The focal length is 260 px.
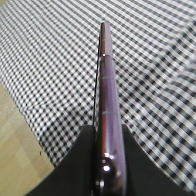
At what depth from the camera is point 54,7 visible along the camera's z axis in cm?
100.0

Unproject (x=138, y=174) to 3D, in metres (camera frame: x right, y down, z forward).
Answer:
(0.012, 0.023, 0.078)

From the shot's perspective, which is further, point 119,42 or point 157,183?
point 119,42

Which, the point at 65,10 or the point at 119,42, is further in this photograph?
the point at 65,10

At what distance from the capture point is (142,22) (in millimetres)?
749

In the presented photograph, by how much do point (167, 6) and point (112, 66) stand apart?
64.8 centimetres

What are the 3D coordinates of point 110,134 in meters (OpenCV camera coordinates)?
(0.005, 0.014, 0.102)

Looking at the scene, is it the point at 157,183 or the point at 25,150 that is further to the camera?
the point at 25,150

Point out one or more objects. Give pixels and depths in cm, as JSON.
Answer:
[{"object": "phone", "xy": [105, 83], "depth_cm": 13.6}]

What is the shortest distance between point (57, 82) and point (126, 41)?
0.248 meters

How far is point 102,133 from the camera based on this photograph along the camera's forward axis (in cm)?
10.7

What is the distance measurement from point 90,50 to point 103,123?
0.712 metres

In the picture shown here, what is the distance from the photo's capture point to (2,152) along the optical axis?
60.75 inches

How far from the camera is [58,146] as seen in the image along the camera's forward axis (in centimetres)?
71.2

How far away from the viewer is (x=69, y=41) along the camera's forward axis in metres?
0.866

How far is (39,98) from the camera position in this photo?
822mm

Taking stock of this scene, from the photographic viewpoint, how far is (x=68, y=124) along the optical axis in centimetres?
72.4

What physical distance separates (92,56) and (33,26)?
0.370m
